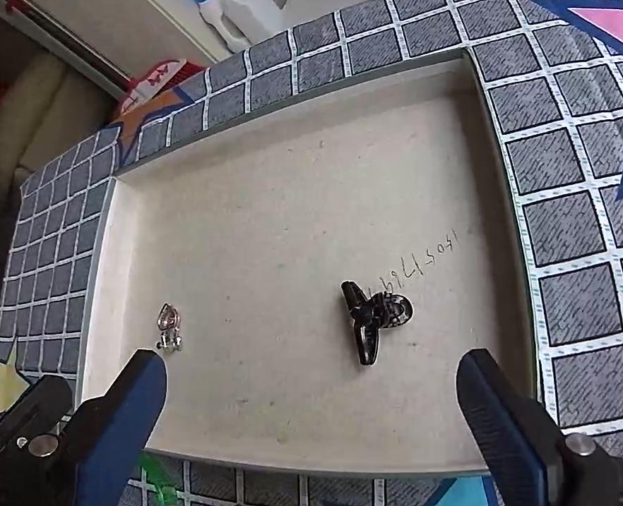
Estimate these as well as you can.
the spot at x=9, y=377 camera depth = 40 cm.
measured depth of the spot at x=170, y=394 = 27 cm.
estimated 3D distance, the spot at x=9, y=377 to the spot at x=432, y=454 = 46 cm.
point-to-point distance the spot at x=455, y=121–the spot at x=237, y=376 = 20 cm.
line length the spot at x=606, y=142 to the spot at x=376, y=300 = 15 cm.
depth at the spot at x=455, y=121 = 23 cm.
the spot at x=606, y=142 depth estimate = 19 cm.
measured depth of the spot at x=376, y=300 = 21 cm.
